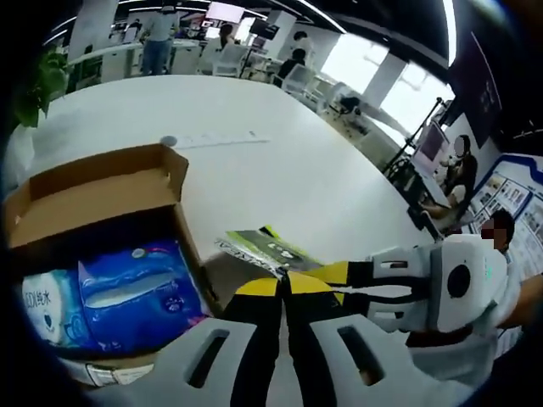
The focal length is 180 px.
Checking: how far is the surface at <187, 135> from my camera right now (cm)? It's roughly 33.9 centimetres from the lens.
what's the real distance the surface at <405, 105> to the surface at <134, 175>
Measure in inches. That's roughly 200.4 inches.
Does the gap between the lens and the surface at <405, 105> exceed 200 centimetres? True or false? True.
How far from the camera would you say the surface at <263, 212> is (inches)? Close to 11.3 inches.
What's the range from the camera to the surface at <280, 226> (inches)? It's about 11.1 inches away.
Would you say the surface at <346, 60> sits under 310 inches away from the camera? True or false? True.
